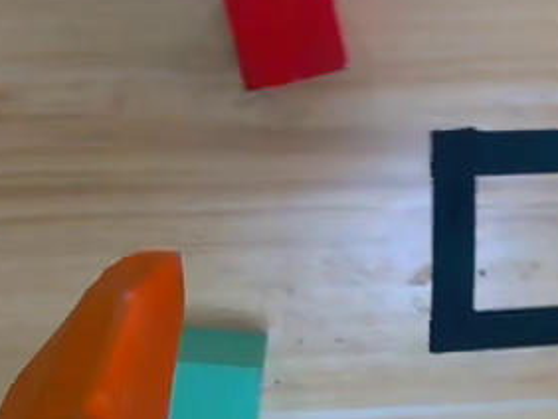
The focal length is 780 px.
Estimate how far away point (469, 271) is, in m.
0.355
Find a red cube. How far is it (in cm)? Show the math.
Location: (279, 12)
Edges: (234, 38), (335, 15)
Apparent size = sqrt((335 - 234)**2 + (38 - 15)**2) = 104 px
True size ~ 3.8 cm
Depth = focal length * true size / apparent size = 780 * 3.8 / 104 = 28.5 cm
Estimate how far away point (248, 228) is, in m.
0.344
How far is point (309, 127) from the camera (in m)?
0.336
